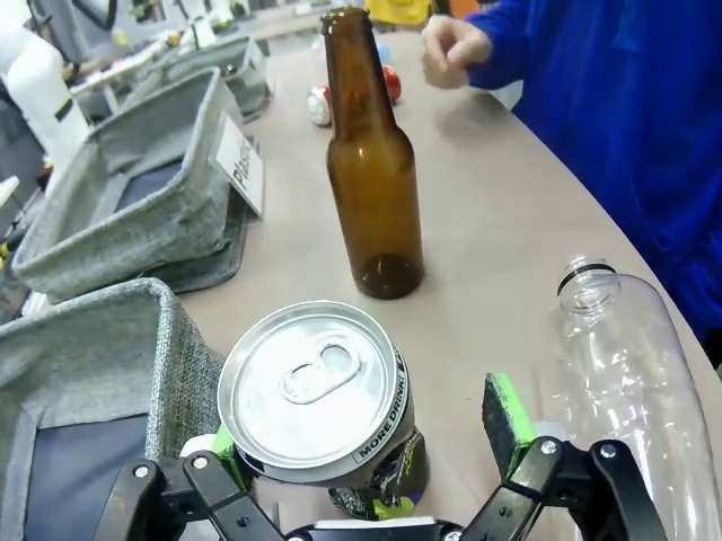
So how far is the point at (119, 523) from the point at (167, 428)? [m] Reply in plain English.
Straight line: 0.09 meters.
how far away is the point at (475, 47) from the point at (227, 476)
[m] Reply in plain English.
Around 0.45 meters, point to point.
Which of these is closer to the viewer: the point at (181, 374) or the point at (475, 47)? Reply in plain English.
Going with the point at (181, 374).
Less than 0.26 meters between the lens and the point at (130, 165)? (yes/no)
No.
distance from the point at (130, 165) to the point at (31, 260)? [m] Reply in plain English.
About 0.28 meters apart.
Which is farther out, the point at (227, 476) or the point at (167, 428)? Reply in plain English.
It would be the point at (167, 428).
The point at (119, 523) is how far from the camera? [m] Reply in plain English.
0.07 meters or so.
